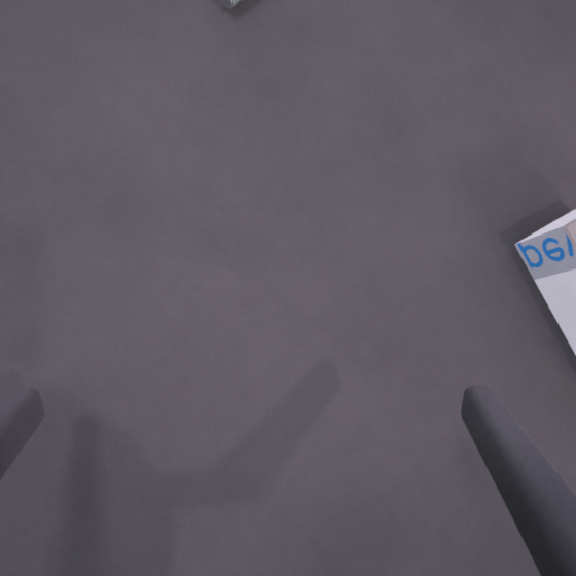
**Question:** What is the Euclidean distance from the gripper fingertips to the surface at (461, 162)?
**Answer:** approximately 14.4 cm

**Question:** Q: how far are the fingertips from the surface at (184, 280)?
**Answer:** approximately 6.1 cm

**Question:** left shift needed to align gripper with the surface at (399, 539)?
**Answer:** no

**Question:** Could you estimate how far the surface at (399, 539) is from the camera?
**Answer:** approximately 17.5 cm

